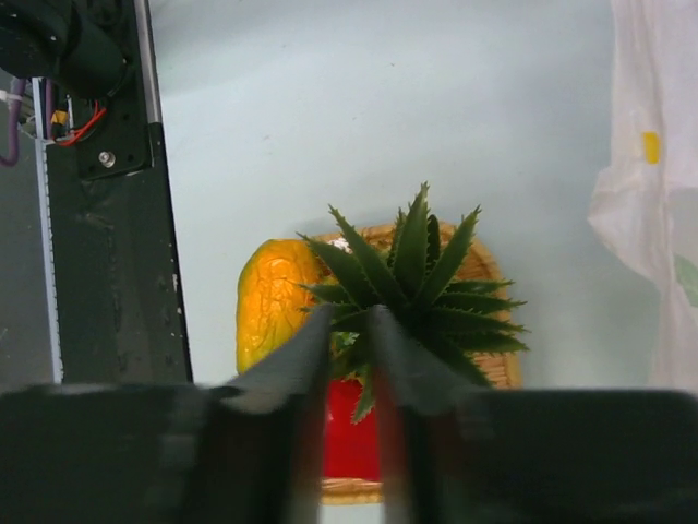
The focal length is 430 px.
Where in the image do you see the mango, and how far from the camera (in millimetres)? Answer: (273,300), 287 millimetres
